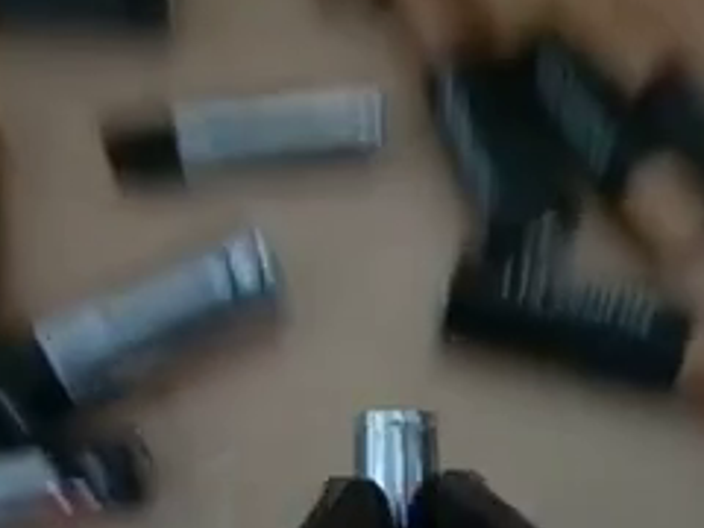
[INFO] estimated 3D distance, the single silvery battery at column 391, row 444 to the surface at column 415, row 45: 3.0 inches.
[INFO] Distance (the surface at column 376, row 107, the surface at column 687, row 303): 2.2 inches.
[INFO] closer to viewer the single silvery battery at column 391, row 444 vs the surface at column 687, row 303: The single silvery battery at column 391, row 444.
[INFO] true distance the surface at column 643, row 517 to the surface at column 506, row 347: 1.2 inches.
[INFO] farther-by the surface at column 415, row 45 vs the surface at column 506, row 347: 0.9 inches.
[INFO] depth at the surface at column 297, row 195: 6.0 inches.
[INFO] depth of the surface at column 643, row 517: 5.2 inches.
